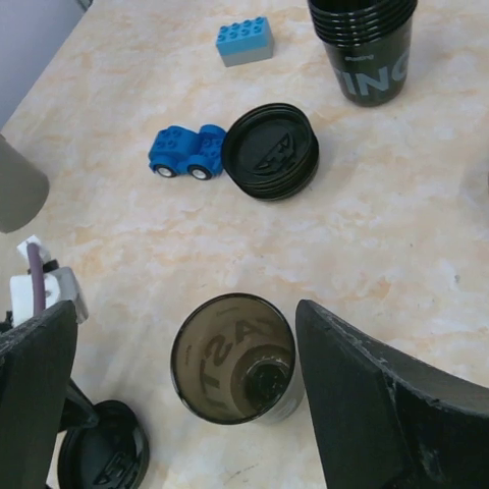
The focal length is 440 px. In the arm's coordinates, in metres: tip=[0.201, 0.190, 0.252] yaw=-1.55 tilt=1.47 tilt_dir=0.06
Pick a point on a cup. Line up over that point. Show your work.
Cup: at (234, 366)
Where the gripper would land: (321, 436)
Offset right in the picture ~ -0.056 m
Offset up in the picture ~ 0.053 m
Picture right, in the arm's axes = (cos(yaw), sin(yaw)) = (cos(-1.55), sin(-1.55)) = (0.021, -1.000)
Picture up, in the arm's axes = (-sin(yaw), cos(yaw)) = (1.000, 0.021)
Move = offset right * picture right + offset up * picture up = -0.056 * (0.021, -1.000) + 0.053 * (1.000, 0.021) = (0.052, 0.057) m
Goal = tip + move = (0.201, 0.190) + (0.052, 0.057) = (0.253, 0.247) m
Distance to move = sqrt(0.052**2 + 0.057**2) = 0.077 m
Lined up before moving (within 0.02 m)? 0.077 >= 0.02, so no
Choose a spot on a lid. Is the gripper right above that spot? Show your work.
Lid: at (271, 142)
Where the gripper would land: (321, 436)
Offset right in the picture ~ 0.003 m
Offset up in the picture ~ 0.266 m
Picture right, in the arm's axes = (cos(yaw), sin(yaw)) = (cos(-1.55), sin(-1.55)) = (0.021, -1.000)
Picture up, in the arm's axes = (-sin(yaw), cos(yaw)) = (1.000, 0.021)
Move = offset right * picture right + offset up * picture up = 0.003 * (0.021, -1.000) + 0.266 * (1.000, 0.021) = (0.266, 0.003) m
Goal = tip + move = (0.201, 0.190) + (0.266, 0.003) = (0.467, 0.193) m
Distance to move = sqrt(0.266**2 + 0.003**2) = 0.266 m
Lined up (within 0.02 m)? 0.266 >= 0.02, so no
